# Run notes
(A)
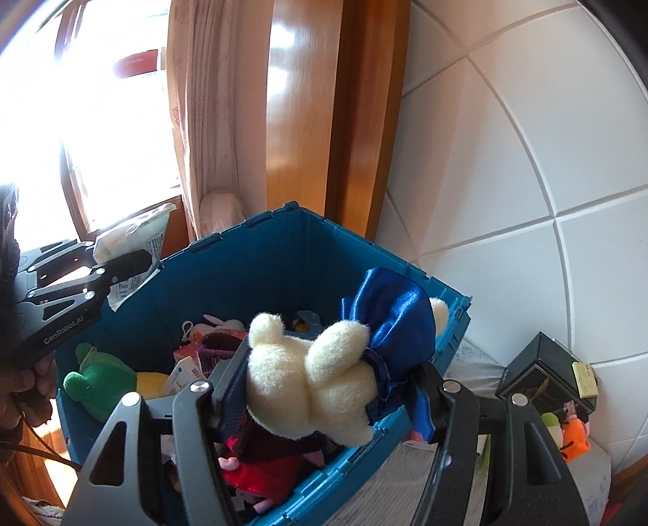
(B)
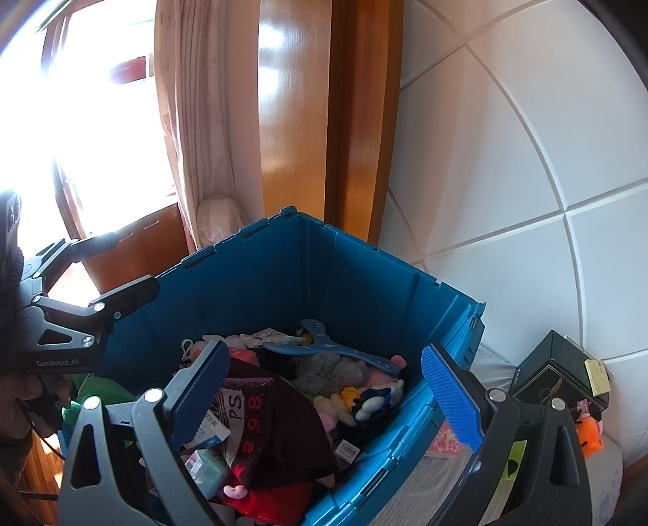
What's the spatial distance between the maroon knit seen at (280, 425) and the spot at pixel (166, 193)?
Somewhere around 151.3 cm.
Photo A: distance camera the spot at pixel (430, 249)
Somewhere near 66.2 cm.
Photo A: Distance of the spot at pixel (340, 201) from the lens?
The spot at pixel (340, 201) sits about 69.3 cm away.
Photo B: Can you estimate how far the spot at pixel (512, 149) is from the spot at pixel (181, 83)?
Estimated: 121.9 cm.
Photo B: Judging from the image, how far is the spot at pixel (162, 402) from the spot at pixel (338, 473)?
The distance is about 31.6 cm.
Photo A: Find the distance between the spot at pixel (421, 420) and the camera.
The depth is 6.9 cm.
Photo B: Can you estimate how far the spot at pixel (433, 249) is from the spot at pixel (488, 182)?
My estimate is 24.8 cm.
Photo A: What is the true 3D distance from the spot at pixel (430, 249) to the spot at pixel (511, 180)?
It's about 30.9 cm.
